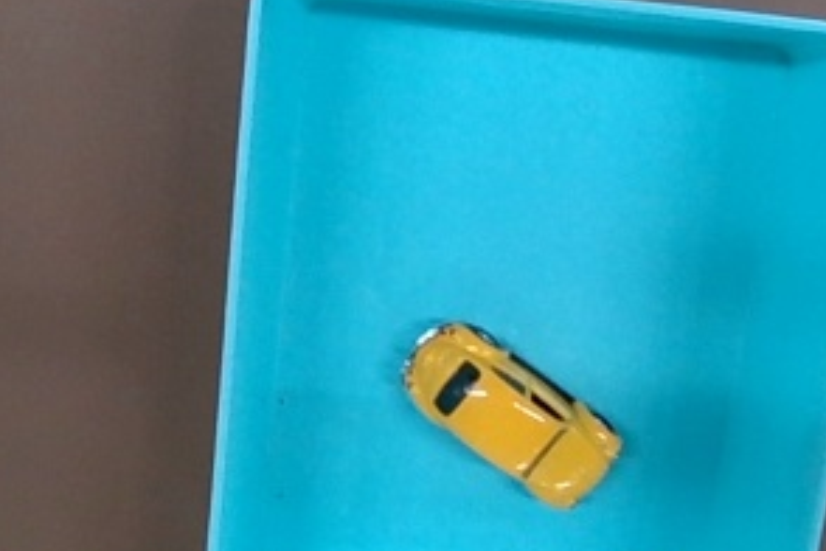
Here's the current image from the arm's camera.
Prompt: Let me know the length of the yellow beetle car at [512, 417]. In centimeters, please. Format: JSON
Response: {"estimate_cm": 10.4}

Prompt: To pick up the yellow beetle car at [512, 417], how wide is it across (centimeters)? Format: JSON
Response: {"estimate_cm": 4.6}

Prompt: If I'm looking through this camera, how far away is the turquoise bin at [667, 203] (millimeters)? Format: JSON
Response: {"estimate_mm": 508}

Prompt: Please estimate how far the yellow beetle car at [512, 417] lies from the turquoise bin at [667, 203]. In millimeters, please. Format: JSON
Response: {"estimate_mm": 123}

